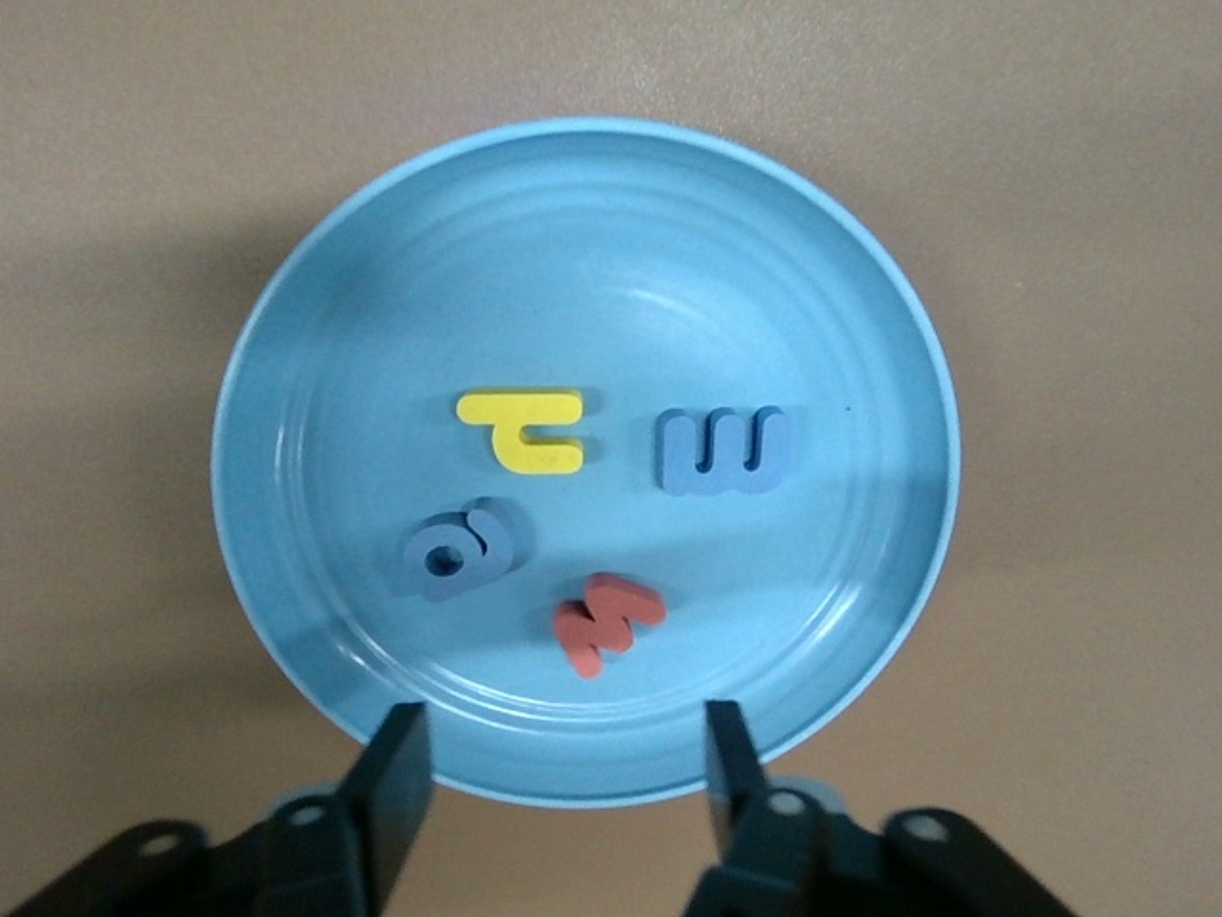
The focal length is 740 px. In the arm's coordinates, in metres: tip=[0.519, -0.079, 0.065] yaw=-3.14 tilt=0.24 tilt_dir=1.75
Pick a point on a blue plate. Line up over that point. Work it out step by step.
Blue plate: pixel (289, 384)
Going straight down, the gripper lands at: (567, 584)
Error right in the image ≈ -0.069 m
Error up in the image ≈ 0.067 m
Image right, in the arm's axes = (cos(yaw), sin(yaw)) = (cos(-3.14), sin(-3.14)) = (-1.000, -0.002)
Image up, in the arm's axes = (-sin(yaw), cos(yaw)) = (0.002, -1.000)
Move = error right * image right + error up * image up = -0.069 * (-1.000, -0.002) + 0.067 * (0.002, -1.000) = (0.069, -0.067) m
Goal = tip + move = (0.519, -0.079) + (0.069, -0.067) = (0.588, -0.146) m
Length of the move = sqrt(0.069^2 + (-0.067)^2) = 0.096 m
Already lined up (within 0.02 m)? 0.096 >= 0.02, so no
